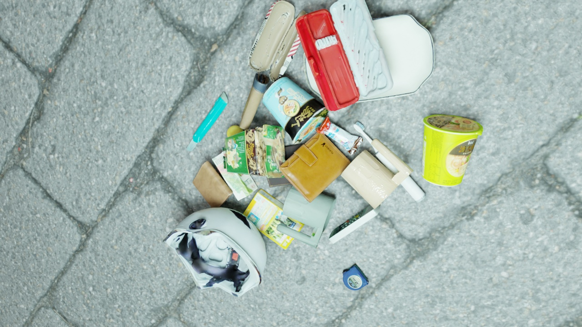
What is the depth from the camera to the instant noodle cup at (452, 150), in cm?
84.0
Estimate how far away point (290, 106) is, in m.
0.85
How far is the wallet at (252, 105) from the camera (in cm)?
93.7
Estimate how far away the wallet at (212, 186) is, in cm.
103.7
